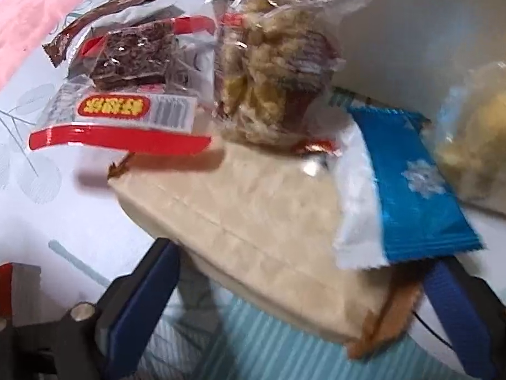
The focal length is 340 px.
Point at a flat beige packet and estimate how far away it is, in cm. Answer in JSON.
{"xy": [259, 238], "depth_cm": 11.4}
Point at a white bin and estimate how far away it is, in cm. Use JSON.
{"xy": [464, 12], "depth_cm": 9.3}
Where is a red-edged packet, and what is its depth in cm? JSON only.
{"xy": [121, 122], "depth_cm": 11.8}
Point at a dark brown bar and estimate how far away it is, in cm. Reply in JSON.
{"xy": [108, 7], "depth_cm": 17.8}
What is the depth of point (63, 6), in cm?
40.4
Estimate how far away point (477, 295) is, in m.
0.078
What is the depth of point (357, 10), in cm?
11.2
